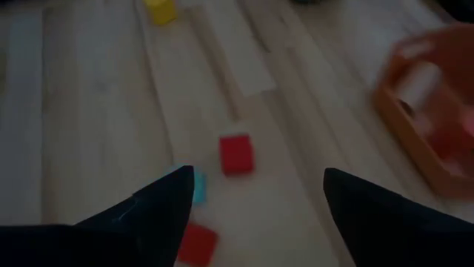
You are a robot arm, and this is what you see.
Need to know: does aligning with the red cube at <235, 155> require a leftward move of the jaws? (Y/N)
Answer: Y
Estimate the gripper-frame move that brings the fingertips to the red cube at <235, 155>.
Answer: 0.5 inches to the left; 1.5 inches down; 4.0 inches forward
